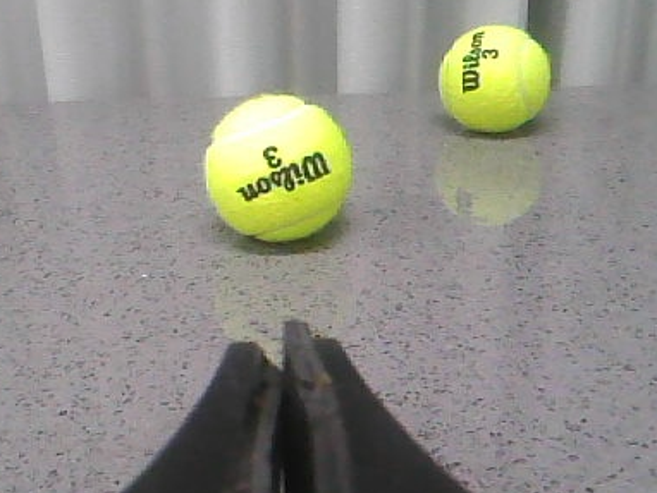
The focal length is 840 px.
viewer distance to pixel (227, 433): 9.3 cm
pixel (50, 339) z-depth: 31.5 cm
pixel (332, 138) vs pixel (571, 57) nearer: pixel (332, 138)
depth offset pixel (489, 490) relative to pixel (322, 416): 14.1 cm
